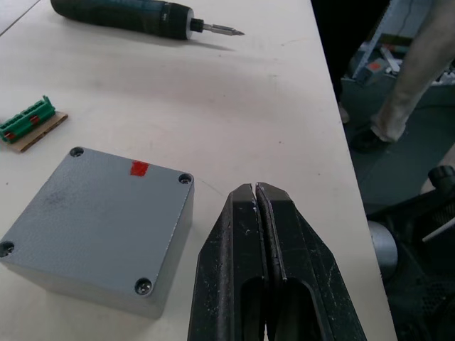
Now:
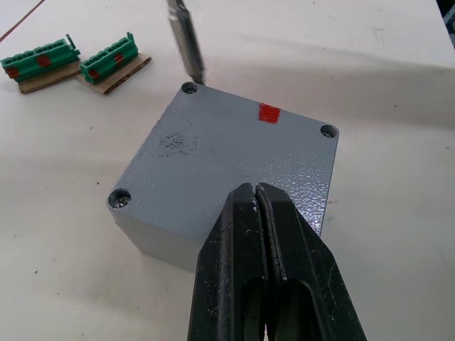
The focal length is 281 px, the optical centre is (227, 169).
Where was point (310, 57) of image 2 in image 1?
[211, 104]
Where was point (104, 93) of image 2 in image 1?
[21, 150]
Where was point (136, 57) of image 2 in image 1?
[54, 115]
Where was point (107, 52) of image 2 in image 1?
[23, 115]
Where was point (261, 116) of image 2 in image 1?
[132, 171]
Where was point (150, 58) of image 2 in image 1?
[67, 116]
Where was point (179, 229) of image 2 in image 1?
[51, 269]
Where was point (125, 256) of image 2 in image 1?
[30, 297]
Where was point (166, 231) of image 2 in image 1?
[41, 272]
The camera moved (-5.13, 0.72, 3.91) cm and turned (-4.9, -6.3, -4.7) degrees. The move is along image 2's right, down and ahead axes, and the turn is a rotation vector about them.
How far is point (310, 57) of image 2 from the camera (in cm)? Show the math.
Match in image 1: (211, 104)
Lens distortion: small
Corrected for the turn = (211, 104) rotated by (4.9, 6.3, 4.7) degrees = (248, 78)
Parallax in x = 248 − 310 = -62 px
Pixels from centre = 248 − 227 = 21 px
Depth = (focal length × move right − pixels from centre × move ahead) ÷ parallax = (281 × (-5.13) − 21 × 3.91) ÷ (-62) = (-1441.53 − 82.11) ÷ (-62) = -1523.64 ÷ (-62) = 24.6 cm
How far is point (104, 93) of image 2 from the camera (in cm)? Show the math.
Match in image 1: (21, 150)
Lens distortion: small
Corrected for the turn = (21, 150) rotated by (4.9, 6.3, 4.7) degrees = (66, 113)
Parallax in x = 66 − 104 = -38 px
Pixels from centre = 66 − 227 = -161 px
Depth = (focal length × move right − pixels from centre × move ahead) ÷ parallax = (281 × (-5.13) − (-161) × 3.91) ÷ (-38) = (-1441.53 − (-629.51)) ÷ (-38) = -812.02 ÷ (-38) = 21.4 cm
